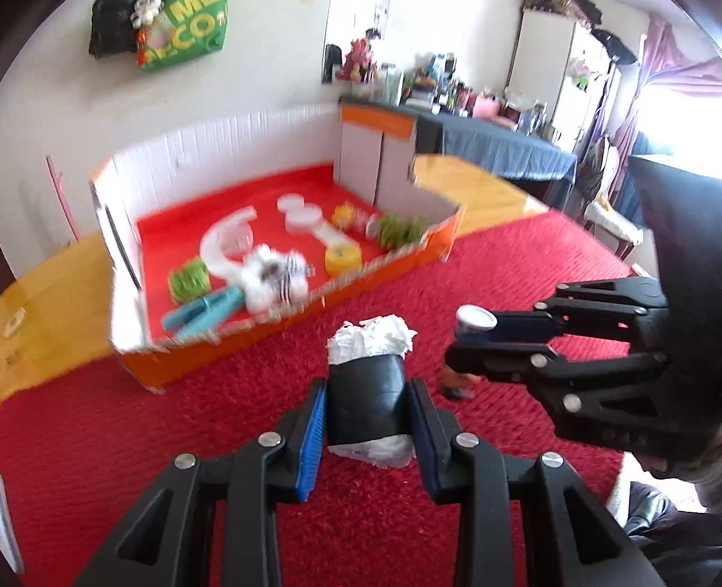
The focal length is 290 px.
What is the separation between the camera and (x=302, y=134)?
1.019 feet

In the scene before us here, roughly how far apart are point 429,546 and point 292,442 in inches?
4.04

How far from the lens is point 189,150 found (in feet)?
0.794

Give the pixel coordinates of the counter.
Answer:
(51, 286)

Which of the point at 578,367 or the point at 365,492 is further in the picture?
the point at 365,492

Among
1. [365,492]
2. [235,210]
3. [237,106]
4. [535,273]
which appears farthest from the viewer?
[237,106]

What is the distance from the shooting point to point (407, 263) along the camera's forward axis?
22.6 cm

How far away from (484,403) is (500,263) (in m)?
0.168

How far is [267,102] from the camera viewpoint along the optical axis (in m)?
1.004

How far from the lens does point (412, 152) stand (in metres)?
0.261

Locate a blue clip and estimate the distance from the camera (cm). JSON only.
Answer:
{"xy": [201, 311], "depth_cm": 17.5}

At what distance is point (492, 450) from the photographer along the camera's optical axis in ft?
0.222

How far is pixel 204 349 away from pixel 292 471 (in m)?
0.107

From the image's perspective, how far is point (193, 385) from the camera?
0.154 m

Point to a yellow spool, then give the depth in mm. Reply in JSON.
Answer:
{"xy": [343, 261], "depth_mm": 223}

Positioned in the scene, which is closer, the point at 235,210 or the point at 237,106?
the point at 235,210

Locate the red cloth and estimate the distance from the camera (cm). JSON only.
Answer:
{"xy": [131, 433], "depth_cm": 12.1}

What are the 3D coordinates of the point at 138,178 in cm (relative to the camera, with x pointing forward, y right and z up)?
(21.7, -23.0, 12.3)

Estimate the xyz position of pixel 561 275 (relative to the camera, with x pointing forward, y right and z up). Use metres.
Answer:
(0.280, 0.234, 0.025)

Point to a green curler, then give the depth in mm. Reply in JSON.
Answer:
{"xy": [190, 280], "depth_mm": 185}

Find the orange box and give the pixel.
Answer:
(291, 324)

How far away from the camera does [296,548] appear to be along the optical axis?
97 mm
